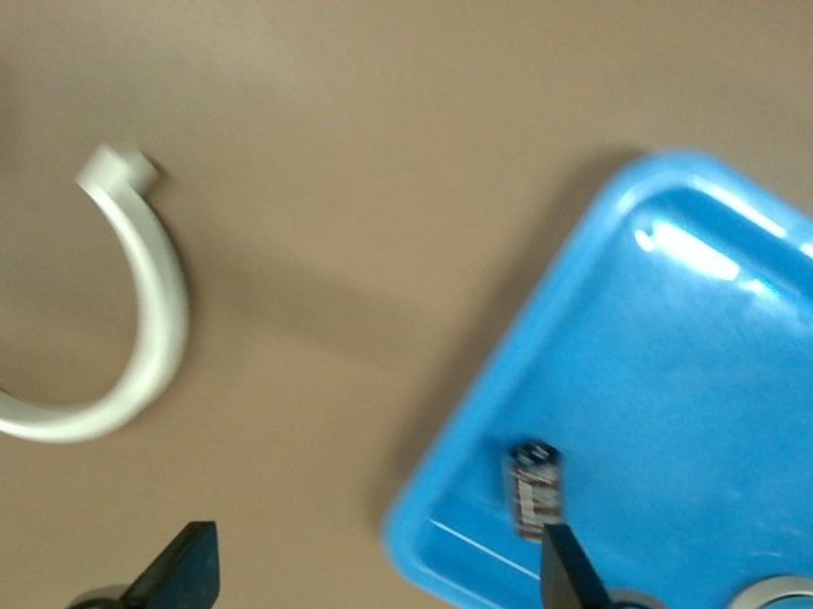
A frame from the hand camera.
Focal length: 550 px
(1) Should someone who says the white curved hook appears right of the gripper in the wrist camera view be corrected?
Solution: Yes.
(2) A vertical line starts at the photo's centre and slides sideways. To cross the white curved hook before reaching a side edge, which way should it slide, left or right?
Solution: Left.
